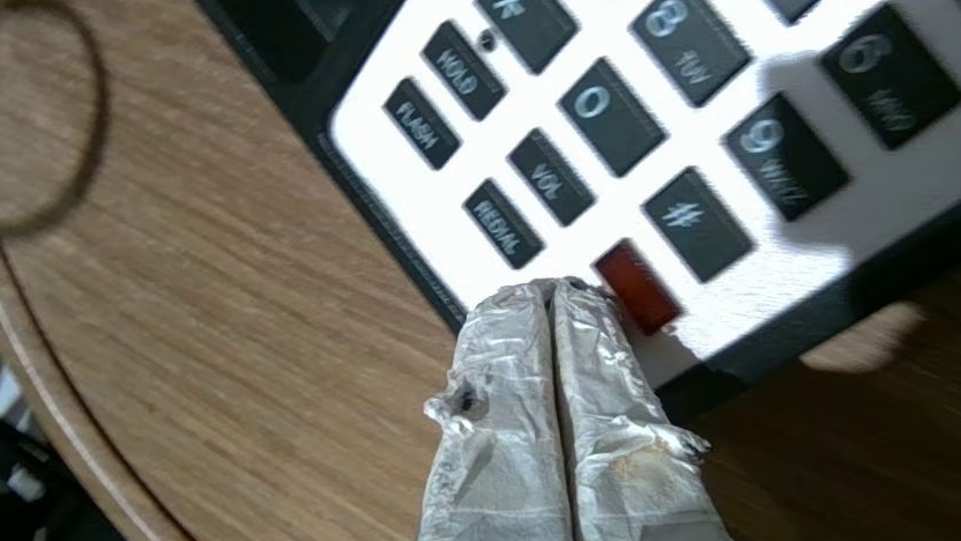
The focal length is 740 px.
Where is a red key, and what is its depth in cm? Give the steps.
Position in the image: (639, 288)
Edge pixels: (609, 252), (662, 326)
Size in the image = √((662 - 609)² + (326 - 252)²) = 91 px
True size ≈ 1.5 cm
Depth = focal length · true size / size in the image = 740 · 1.5 / 91 = 12.2 cm
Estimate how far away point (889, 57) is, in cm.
9.0
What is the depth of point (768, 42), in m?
0.095
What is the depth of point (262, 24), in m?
0.137
